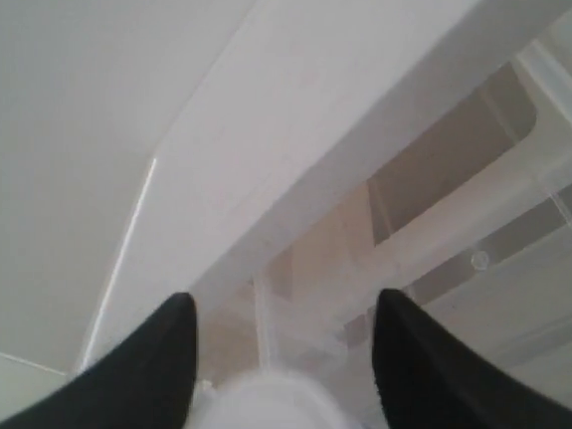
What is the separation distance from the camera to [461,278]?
216mm

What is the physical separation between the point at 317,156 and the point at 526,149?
7.9 centimetres

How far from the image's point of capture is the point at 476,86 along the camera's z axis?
0.13 metres

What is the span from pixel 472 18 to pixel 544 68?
0.04m

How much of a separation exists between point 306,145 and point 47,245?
0.52 m

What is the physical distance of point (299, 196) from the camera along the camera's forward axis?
164 mm

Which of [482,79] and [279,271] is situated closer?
[482,79]

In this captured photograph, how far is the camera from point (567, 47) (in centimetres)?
13.6

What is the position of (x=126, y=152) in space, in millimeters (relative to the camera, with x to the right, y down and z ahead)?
(-155, -60, 479)

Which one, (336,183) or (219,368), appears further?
(219,368)

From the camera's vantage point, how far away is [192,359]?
11.9 centimetres

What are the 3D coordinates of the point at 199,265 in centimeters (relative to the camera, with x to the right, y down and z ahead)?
(-3.6, 2.1, 20.7)

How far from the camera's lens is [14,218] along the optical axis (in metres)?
0.56

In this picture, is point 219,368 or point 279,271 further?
point 219,368

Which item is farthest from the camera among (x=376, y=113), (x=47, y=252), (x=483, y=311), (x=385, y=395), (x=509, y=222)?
(x=47, y=252)

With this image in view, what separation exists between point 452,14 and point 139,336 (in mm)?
103

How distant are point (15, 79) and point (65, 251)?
244 millimetres

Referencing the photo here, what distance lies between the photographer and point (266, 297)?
0.677 feet

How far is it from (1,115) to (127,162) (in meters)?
0.12

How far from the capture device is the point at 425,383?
3.39 inches

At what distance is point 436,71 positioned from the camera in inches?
5.03

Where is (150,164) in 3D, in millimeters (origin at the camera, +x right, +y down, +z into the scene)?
(-129, -48, 467)

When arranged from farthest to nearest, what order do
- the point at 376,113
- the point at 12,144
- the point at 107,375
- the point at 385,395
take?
the point at 12,144 → the point at 376,113 → the point at 385,395 → the point at 107,375
